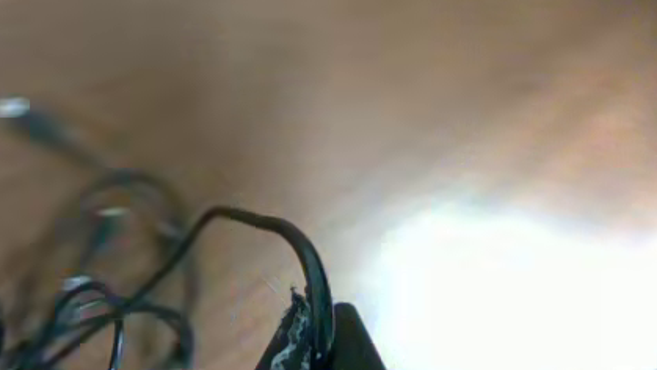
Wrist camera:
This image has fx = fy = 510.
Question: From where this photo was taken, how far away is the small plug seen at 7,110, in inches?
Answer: about 12.1 in

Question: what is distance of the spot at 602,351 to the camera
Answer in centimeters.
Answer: about 48.0 cm

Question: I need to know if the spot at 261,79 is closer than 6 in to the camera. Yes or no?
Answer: no

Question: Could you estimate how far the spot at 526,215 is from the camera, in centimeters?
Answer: about 47.2 cm

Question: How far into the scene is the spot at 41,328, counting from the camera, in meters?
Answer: about 0.295 m

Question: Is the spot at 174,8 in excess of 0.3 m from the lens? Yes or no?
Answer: yes

